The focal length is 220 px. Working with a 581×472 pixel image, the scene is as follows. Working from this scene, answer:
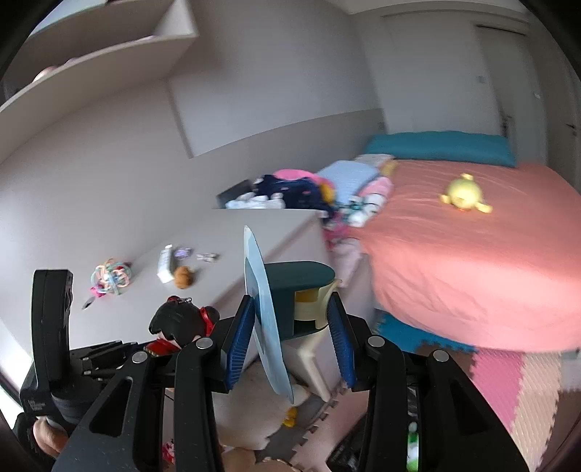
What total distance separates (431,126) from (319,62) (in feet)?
5.610

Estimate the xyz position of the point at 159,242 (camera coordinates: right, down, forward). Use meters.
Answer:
(-0.444, -0.010, 0.675)

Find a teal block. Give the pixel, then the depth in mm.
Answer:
(298, 280), 123 mm

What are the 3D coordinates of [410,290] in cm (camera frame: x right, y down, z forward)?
(45.7, 17.2, 74.9)

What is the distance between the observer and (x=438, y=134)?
1374 mm

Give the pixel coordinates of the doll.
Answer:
(178,320)

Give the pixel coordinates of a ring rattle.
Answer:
[111,278]

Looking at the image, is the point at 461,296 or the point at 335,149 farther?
the point at 335,149

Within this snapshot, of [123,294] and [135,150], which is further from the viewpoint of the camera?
[135,150]

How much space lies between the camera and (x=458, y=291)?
2.010ft

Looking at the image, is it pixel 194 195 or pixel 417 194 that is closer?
pixel 194 195

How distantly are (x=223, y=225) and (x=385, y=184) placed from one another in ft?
2.864

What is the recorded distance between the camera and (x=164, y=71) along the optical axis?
0.509m

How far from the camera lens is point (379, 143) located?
5.526 feet

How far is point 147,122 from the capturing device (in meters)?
0.559

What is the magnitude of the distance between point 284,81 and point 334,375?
144.6 cm

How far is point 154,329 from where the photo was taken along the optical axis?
168 mm

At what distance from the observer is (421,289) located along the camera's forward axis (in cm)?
71.4

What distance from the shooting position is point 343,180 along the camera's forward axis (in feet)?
3.295

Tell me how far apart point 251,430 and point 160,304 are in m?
0.576
